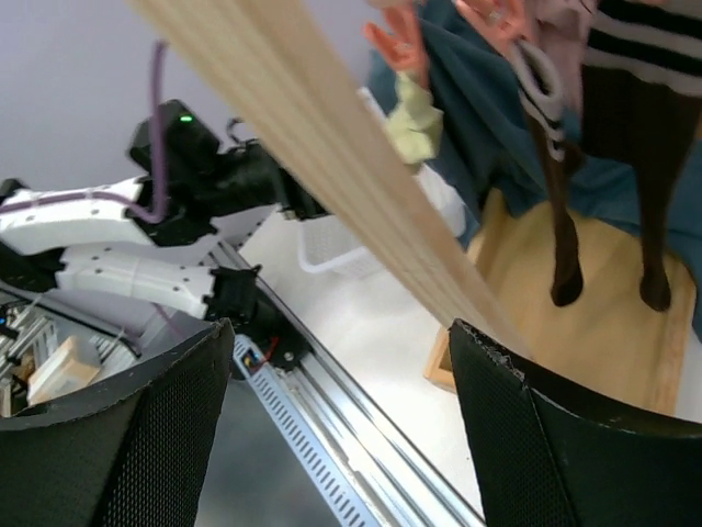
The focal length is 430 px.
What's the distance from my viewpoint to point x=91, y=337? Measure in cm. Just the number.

101.2

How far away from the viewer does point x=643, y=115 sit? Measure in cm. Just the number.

25.9

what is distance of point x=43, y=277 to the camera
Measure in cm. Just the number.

53.9

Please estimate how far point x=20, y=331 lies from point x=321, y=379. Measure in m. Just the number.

1.038

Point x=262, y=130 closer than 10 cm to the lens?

No

